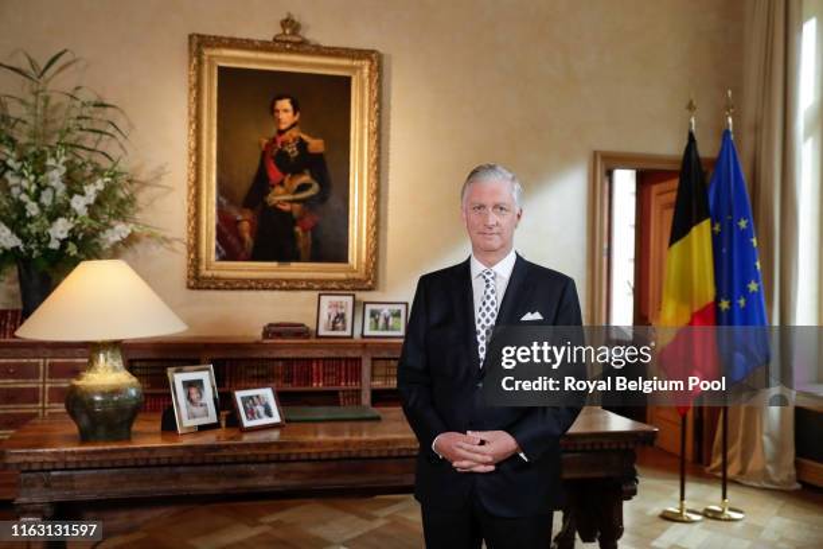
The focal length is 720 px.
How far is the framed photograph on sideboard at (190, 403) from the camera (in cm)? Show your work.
Edge pixels: (187, 366), (197, 430)
Physical span ≈ 23.3 cm
Span in pixels = √((197 − 187)² + (430 − 366)²) = 65 px
Distance from the camera = focal length × physical span / span in pixels = 720 × 23.3 / 65 = 258.1 cm
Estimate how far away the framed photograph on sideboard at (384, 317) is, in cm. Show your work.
Edge pixels: (362, 319), (407, 319)
Physical span ≈ 32.0 cm
Span in pixels = 407 − 362 = 45 px
Distance from the camera = focal length × physical span / span in pixels = 720 × 32.0 / 45 = 512.0 cm
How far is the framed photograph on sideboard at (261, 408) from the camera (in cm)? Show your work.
Edge pixels: (236, 411), (278, 404)
Physical span ≈ 15.8 cm
Span in pixels = √((278 − 236)² + (411 − 404)²) = 43 px
Distance from the camera = focal length × physical span / span in pixels = 720 × 15.8 / 43 = 264.6 cm
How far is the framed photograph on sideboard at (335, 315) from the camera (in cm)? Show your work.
Edge pixels: (335, 293), (335, 337)
Physical span ≈ 30.7 cm
Span in pixels = 337 − 293 = 44 px
Distance from the camera = focal length × physical span / span in pixels = 720 × 30.7 / 44 = 502.4 cm
